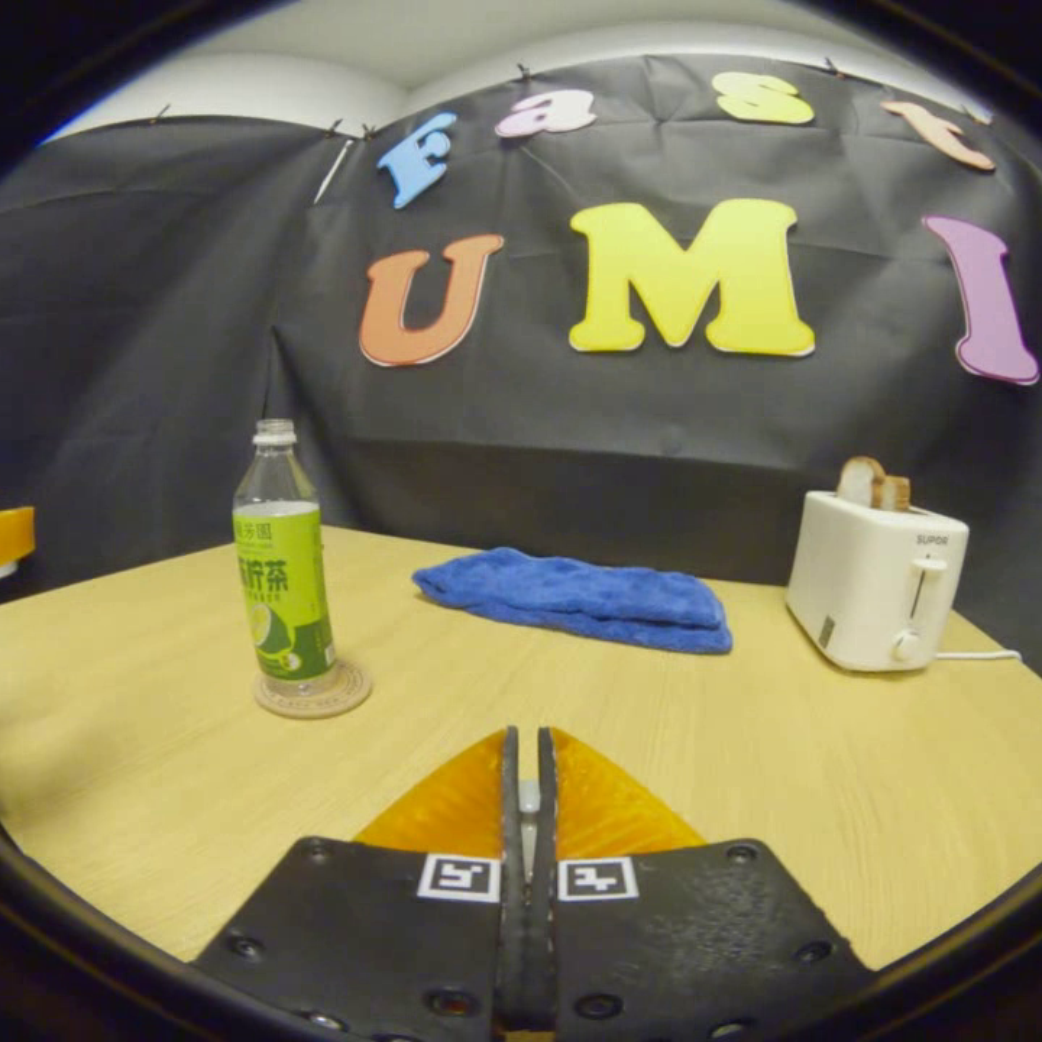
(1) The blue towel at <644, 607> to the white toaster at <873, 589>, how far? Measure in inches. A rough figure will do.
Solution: ~9in
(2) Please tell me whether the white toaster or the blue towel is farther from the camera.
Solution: the blue towel
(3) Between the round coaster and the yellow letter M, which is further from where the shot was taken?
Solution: the yellow letter M
